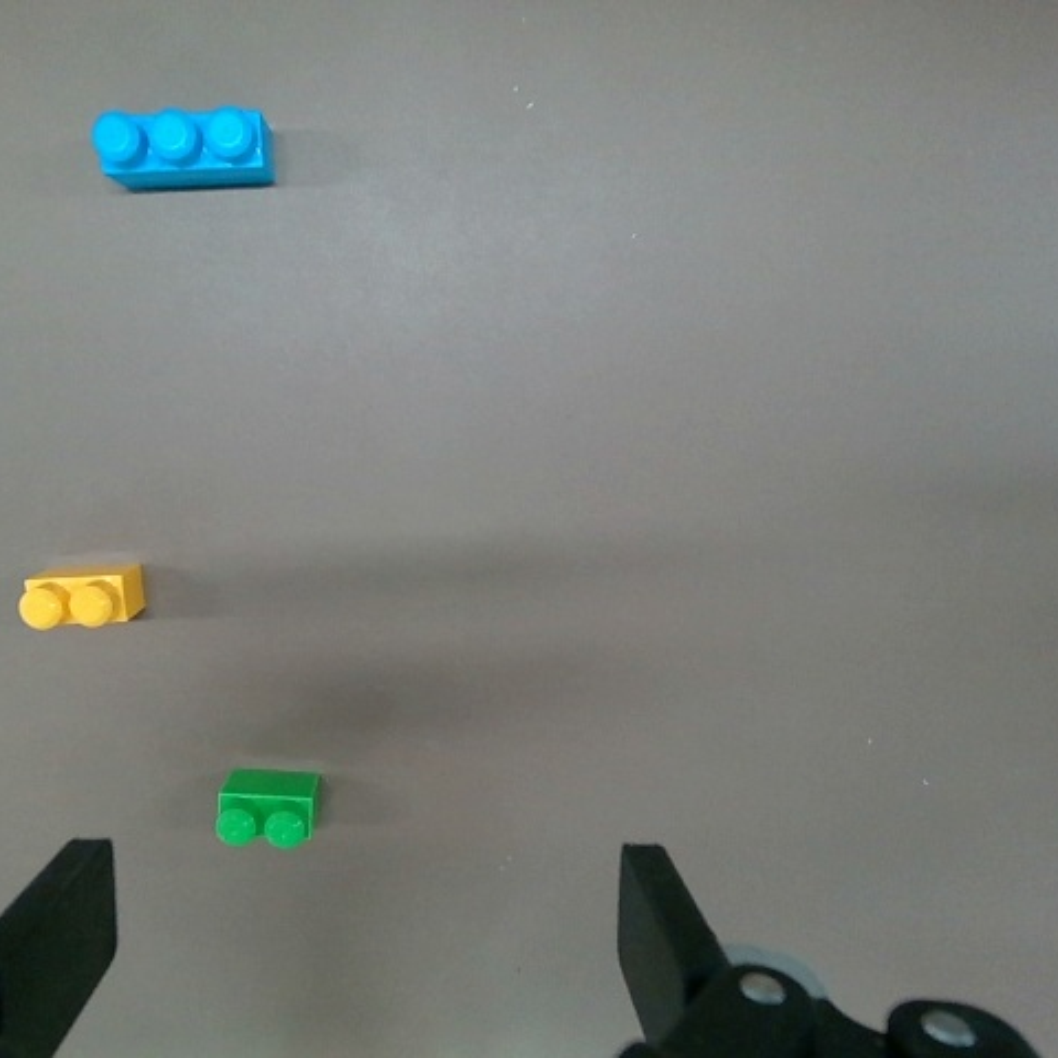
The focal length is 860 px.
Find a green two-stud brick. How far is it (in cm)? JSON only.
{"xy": [258, 803], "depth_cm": 56.0}
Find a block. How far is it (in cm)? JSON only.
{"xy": [170, 148], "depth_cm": 48.0}
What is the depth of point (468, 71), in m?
0.518
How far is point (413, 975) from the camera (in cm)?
62.9
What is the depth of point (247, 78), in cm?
51.8
